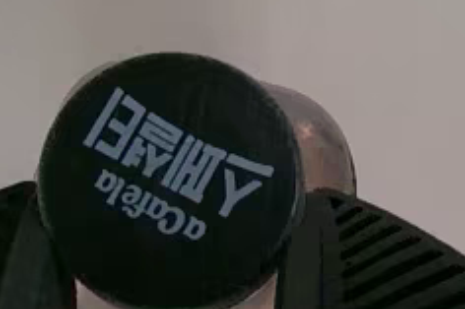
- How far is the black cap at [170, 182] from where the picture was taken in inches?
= 4.3
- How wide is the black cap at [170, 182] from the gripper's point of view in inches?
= 1.5
